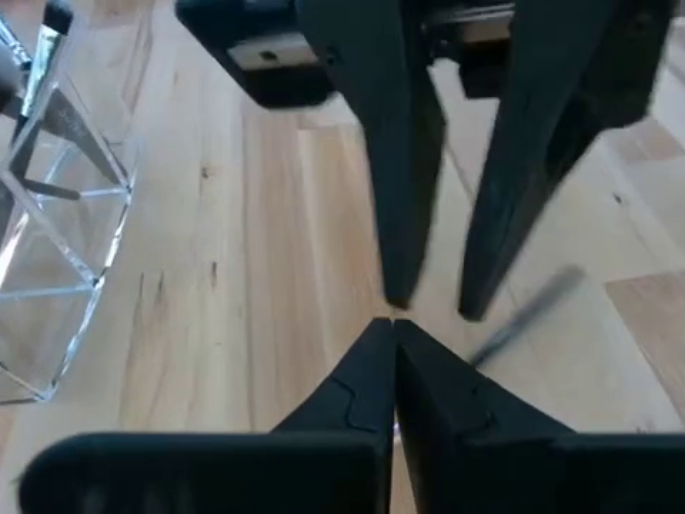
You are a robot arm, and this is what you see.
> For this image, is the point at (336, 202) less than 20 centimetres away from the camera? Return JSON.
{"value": false}
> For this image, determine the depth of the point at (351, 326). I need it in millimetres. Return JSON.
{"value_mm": 208}
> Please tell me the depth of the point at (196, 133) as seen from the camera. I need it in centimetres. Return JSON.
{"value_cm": 30.5}
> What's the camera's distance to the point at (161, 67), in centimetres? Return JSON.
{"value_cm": 36.1}
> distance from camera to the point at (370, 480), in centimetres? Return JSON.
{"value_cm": 3.6}
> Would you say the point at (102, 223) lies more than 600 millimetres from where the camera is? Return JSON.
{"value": false}
